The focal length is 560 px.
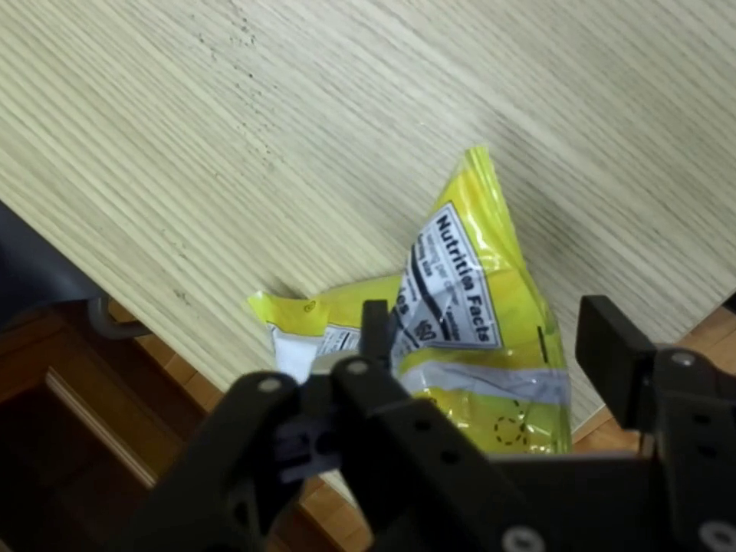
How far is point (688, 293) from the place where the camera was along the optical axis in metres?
0.21

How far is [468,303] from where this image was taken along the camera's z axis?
157 millimetres

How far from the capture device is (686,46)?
0.20 metres

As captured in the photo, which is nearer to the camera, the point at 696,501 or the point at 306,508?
the point at 696,501

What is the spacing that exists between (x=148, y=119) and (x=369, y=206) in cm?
11.1

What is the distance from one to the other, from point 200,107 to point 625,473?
22.5 cm

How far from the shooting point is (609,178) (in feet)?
0.69

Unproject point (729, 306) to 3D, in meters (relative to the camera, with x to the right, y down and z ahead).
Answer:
(0.512, 0.043, 0.783)

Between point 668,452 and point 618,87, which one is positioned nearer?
point 668,452

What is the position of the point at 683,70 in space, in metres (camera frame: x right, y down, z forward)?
(0.112, -0.073, 0.197)

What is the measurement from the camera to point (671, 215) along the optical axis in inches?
8.21

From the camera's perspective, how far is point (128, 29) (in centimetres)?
25.3

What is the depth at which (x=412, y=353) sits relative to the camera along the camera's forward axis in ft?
0.54

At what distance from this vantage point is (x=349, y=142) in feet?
0.78

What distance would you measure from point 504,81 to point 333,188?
82 mm

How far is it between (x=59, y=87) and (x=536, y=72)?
21.7 cm

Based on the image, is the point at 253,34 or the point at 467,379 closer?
the point at 467,379

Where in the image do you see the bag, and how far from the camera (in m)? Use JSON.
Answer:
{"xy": [486, 383], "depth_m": 0.157}
